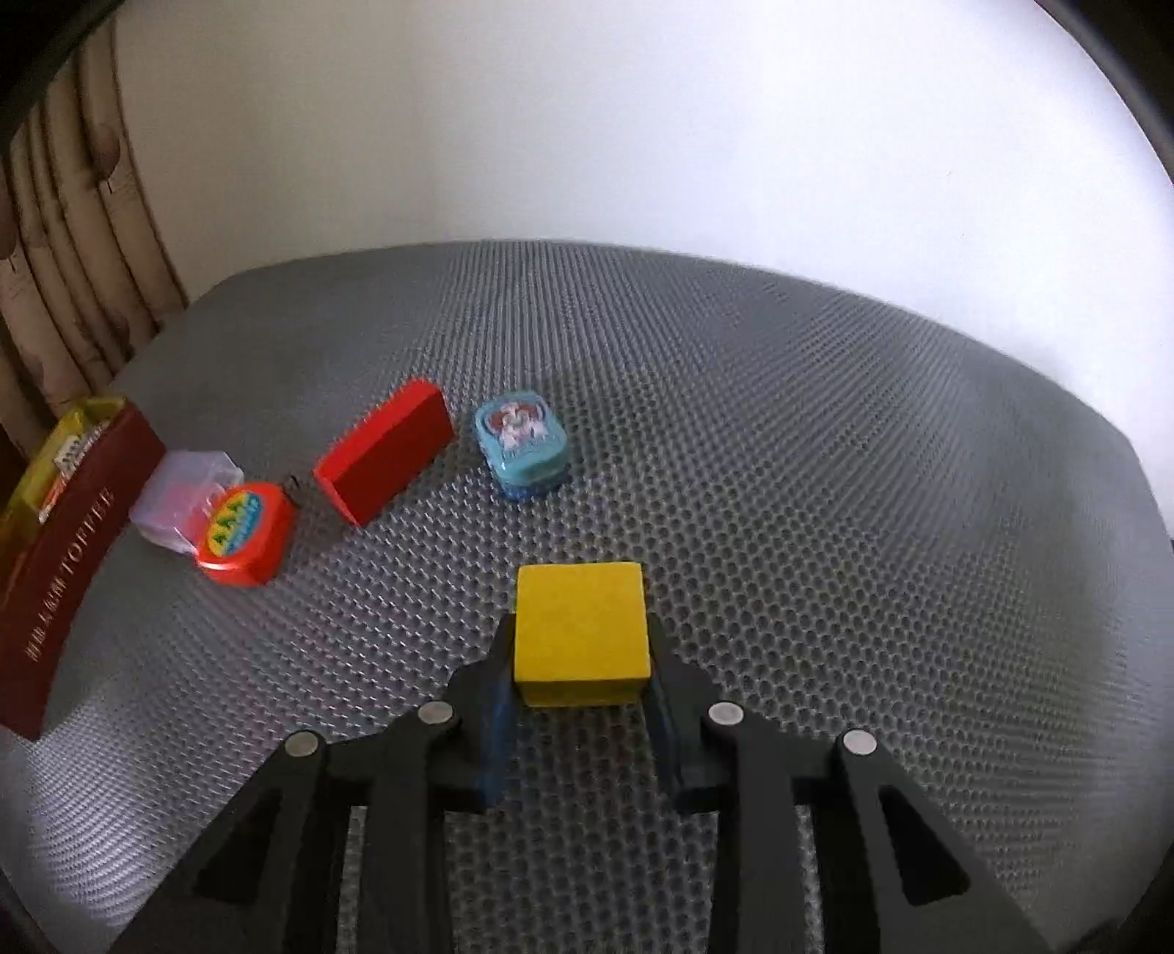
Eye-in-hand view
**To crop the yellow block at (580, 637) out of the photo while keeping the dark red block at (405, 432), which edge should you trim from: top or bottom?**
bottom

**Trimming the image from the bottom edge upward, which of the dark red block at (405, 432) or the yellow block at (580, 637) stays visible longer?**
the dark red block

